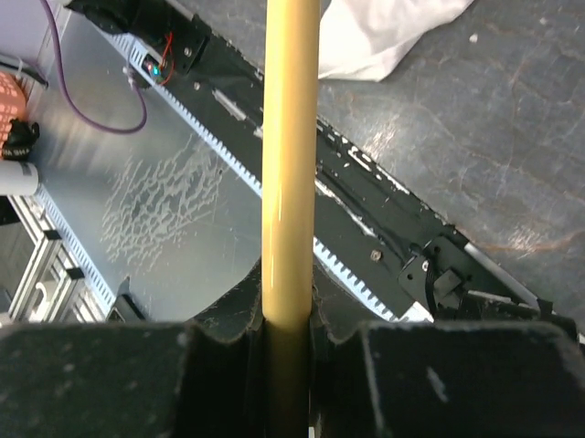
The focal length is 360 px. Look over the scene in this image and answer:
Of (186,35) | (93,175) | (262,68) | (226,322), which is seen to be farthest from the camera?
(93,175)

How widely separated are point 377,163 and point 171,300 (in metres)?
0.380

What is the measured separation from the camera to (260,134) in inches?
18.37

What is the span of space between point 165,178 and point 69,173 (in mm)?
275

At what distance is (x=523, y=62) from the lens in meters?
0.324

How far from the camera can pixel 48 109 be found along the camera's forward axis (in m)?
0.727

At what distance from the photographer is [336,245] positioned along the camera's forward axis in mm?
419

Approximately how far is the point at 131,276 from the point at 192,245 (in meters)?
0.158

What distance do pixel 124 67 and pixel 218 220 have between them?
32.8 cm

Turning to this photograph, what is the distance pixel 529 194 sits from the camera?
0.325 meters

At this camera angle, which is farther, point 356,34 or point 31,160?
point 31,160

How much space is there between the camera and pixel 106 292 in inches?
25.44

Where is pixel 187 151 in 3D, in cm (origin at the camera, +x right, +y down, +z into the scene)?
(-15.7, -10.4, 53.4)

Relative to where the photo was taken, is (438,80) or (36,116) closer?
(438,80)

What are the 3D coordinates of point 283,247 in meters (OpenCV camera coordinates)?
(-0.002, 0.006, 0.073)

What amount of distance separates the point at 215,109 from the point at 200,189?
0.117 meters

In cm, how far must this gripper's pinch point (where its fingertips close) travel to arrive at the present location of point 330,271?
28.3

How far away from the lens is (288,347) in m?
0.076

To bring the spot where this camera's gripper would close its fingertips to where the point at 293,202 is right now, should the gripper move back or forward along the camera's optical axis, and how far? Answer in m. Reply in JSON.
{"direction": "back", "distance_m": 0.078}

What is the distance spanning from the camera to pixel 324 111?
1.392 ft

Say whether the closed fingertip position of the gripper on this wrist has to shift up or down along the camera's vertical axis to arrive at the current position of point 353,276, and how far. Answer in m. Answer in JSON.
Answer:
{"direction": "down", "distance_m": 0.047}

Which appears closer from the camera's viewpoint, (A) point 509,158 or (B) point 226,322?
(B) point 226,322

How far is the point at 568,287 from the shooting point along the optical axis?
314mm

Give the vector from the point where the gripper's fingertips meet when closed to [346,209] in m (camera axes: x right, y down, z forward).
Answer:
(0.065, -0.029, 0.263)

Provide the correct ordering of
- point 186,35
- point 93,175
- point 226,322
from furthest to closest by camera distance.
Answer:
point 93,175 > point 186,35 > point 226,322

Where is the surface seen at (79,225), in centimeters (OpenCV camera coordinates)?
(-41.0, 1.1, 68.3)
